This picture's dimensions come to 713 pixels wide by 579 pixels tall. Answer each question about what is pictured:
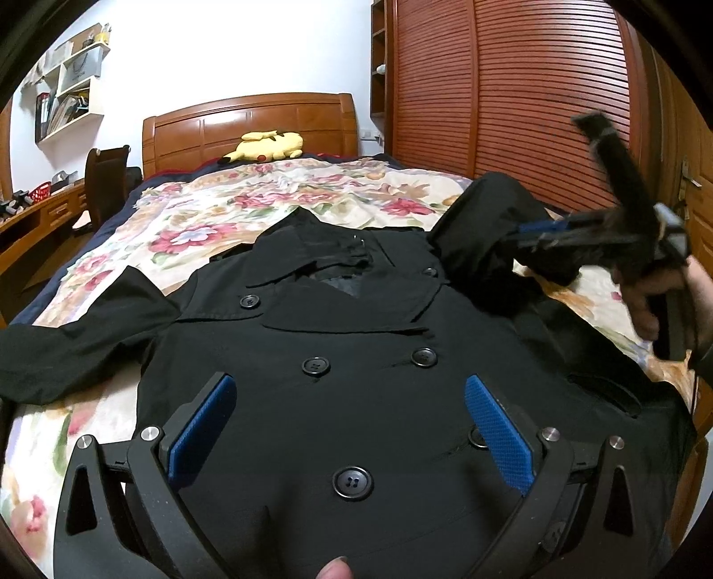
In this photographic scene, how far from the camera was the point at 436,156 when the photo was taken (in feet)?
3.824

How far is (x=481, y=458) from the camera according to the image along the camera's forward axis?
0.454 ft

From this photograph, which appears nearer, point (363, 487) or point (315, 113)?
point (363, 487)

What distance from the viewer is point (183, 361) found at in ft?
0.683

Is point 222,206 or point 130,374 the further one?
point 222,206

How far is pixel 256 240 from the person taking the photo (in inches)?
16.13

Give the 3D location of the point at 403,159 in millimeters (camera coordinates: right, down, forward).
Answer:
(310, -804, 1429)

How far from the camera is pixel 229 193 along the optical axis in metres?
0.915

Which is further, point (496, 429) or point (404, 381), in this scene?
point (404, 381)

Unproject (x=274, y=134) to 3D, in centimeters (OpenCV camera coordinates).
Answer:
(-44.6, -96.8, 137.1)

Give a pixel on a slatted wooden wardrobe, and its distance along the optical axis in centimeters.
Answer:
(512,90), 64.3 centimeters

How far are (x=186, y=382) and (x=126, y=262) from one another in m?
0.423

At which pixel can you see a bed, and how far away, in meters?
(214,209), 0.717 meters

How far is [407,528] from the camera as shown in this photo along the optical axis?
0.108 meters

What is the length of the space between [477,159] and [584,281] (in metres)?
0.804

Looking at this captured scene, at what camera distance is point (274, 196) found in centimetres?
82.1

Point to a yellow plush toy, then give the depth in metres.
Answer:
(267, 147), 1.328 metres

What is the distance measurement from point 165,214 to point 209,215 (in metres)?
0.215

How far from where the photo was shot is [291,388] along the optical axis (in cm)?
20.4

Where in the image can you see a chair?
(104, 177)

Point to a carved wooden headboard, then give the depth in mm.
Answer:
(248,122), 1374 mm

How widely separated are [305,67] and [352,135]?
0.626 metres
